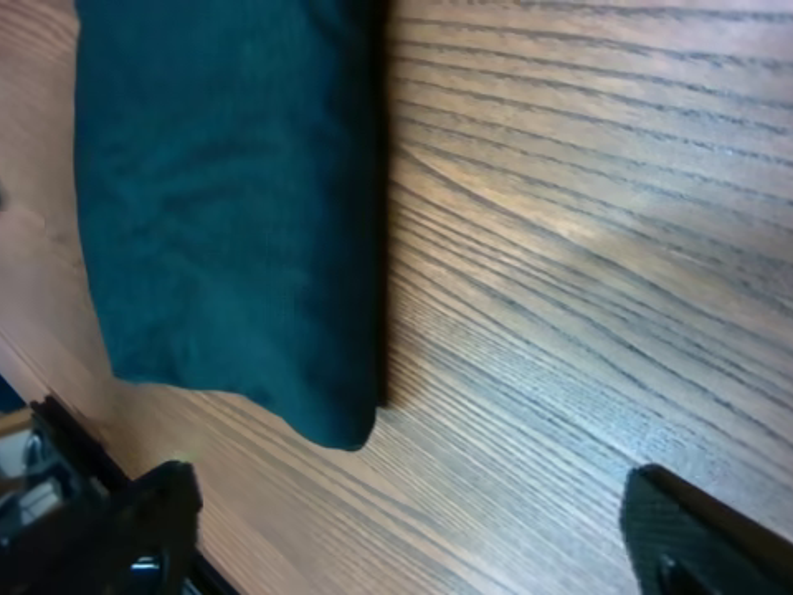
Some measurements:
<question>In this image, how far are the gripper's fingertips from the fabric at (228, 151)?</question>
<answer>7.1 in</answer>
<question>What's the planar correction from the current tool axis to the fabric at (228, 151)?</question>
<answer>3.1 in to the left, 1.3 in up</answer>
